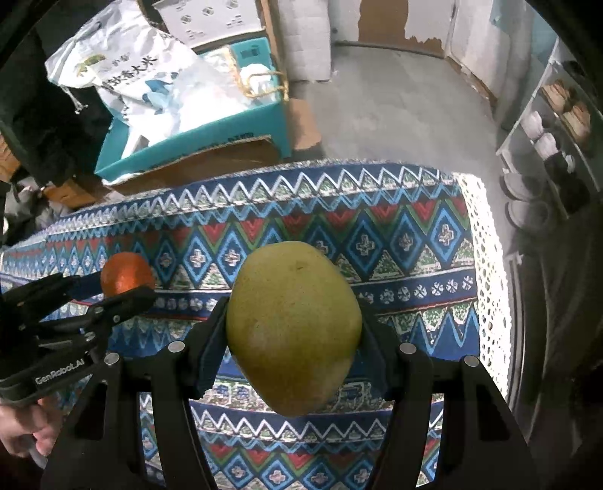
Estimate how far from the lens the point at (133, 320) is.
0.194 m from the camera.
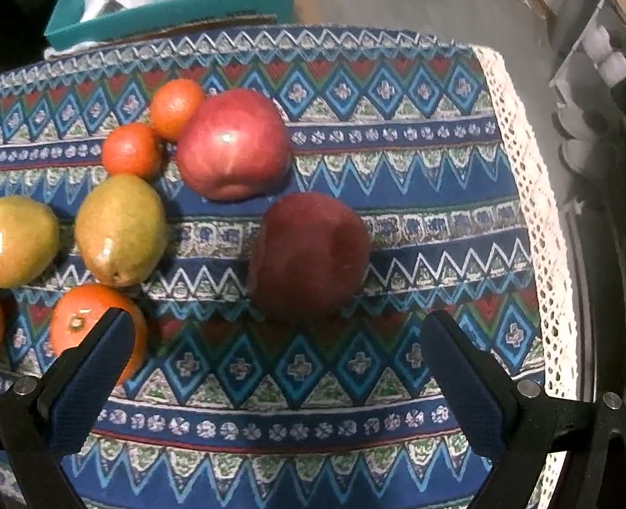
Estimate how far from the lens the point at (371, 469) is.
0.184 m from the camera.
